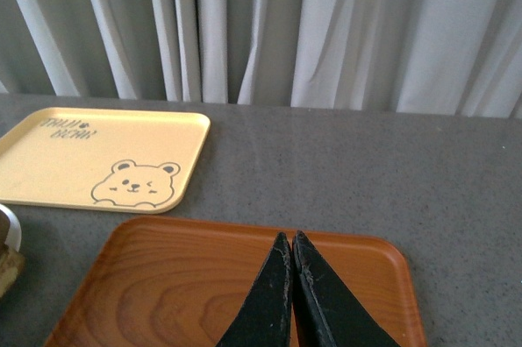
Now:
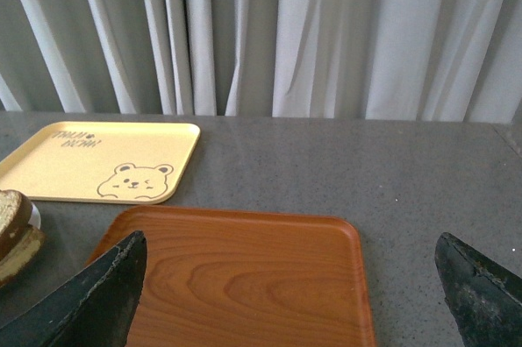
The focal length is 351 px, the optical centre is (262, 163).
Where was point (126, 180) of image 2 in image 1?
[125, 182]
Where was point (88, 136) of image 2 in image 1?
[81, 125]
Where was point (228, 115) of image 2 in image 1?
[241, 103]
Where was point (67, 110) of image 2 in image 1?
[58, 94]
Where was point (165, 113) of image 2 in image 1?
[169, 99]
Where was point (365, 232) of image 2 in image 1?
[411, 256]
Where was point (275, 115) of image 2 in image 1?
[294, 104]
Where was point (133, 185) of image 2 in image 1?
[134, 188]
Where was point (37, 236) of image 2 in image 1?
[13, 261]
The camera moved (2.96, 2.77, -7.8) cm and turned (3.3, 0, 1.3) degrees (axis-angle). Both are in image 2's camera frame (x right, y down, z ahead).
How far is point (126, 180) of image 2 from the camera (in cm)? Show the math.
In image 1: (125, 182)
Lens distortion: small
With the camera's turn undone = (125, 182) rotated by (-3.3, 0, -1.3) degrees = (125, 205)
Disparity in y = 205 - 180 = 25 px
Pixels from centre = 205 - 163 = 42 px
Depth = (focal length * move down - pixels from centre * move ahead) / disparity = (351 * 2.77 - 42 * (-7.8)) / 25 = (972.27 - (-327.6)) / 25 = 1299.87 / 25 = 52.0 cm
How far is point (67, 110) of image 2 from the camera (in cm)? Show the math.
In image 1: (58, 94)
Lens distortion: small
With the camera's turn undone = (58, 94) rotated by (-3.3, 0, -1.3) degrees = (59, 119)
Disparity in y = 119 - 110 = 9 px, too small to triangulate
Estimated depth ≈ 74.9 cm
